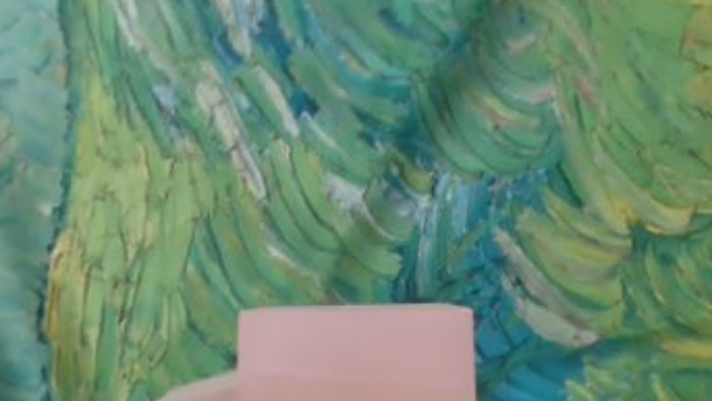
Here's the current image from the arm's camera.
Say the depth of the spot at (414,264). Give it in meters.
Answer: The spot at (414,264) sits about 0.383 metres away.
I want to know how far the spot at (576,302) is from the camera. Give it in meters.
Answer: It's about 0.383 metres away.
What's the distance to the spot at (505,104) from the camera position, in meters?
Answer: The spot at (505,104) sits about 0.387 metres away.
